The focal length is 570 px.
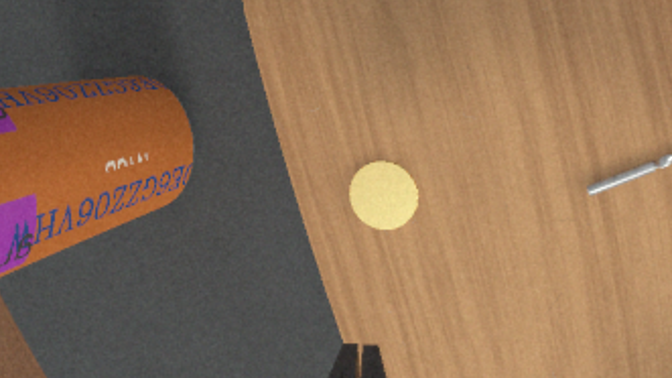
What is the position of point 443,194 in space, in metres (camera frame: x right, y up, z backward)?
(0.036, -0.002, -0.186)

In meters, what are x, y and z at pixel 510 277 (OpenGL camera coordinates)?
(0.059, -0.030, -0.185)

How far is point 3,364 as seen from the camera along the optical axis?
5.158 feet

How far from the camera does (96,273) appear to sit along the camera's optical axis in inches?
9.84

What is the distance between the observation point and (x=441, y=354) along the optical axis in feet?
0.655

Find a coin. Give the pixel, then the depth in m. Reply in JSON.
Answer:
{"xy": [384, 194], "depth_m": 0.191}

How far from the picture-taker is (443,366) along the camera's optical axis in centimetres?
20.1

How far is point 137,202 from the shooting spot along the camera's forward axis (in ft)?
0.612

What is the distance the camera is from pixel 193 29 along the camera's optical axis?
206 mm

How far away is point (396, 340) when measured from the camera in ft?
0.671

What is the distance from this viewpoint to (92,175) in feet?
0.521
